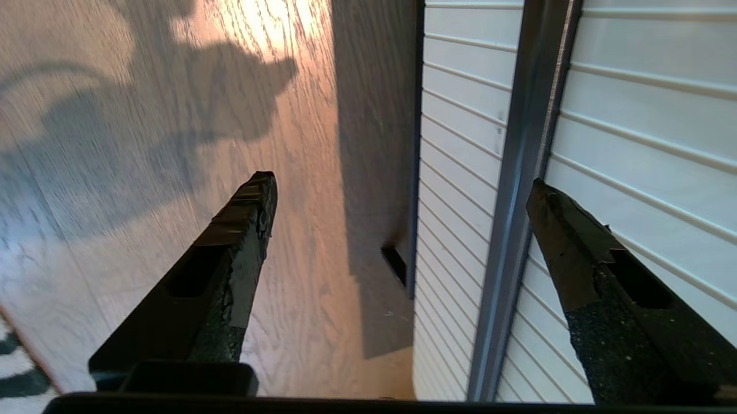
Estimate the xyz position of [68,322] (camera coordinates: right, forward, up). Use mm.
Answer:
(-346, 421, -132)

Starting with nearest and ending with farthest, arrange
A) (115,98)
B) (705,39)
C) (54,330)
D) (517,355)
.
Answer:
(705,39), (517,355), (115,98), (54,330)

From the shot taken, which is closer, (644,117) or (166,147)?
(644,117)

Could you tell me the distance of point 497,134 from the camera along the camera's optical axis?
0.731 feet

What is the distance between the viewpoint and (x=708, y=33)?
110 mm

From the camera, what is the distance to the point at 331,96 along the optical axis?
40.1 centimetres

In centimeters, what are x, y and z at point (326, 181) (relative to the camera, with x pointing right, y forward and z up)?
(-5.2, 44.6, 3.2)

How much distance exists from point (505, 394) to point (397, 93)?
316 millimetres

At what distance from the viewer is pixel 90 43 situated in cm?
31.6

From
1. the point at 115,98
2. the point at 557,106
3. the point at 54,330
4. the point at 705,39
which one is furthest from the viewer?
the point at 54,330

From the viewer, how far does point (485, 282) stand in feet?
0.773

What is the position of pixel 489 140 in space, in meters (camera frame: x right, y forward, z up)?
(0.075, 0.232, 0.043)

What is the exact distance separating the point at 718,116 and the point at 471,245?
0.177m

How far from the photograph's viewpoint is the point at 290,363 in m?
0.568

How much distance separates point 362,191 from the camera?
1.539 ft

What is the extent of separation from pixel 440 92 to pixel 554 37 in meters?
0.130

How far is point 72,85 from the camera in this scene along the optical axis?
32.5 centimetres

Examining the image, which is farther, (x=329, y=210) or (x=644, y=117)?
(x=329, y=210)

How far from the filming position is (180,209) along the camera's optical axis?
40.5 centimetres

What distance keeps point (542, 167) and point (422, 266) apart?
8.52 inches

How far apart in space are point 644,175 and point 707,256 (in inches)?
1.33

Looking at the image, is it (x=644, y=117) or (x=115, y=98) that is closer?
(x=644, y=117)

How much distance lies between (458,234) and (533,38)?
16.3cm
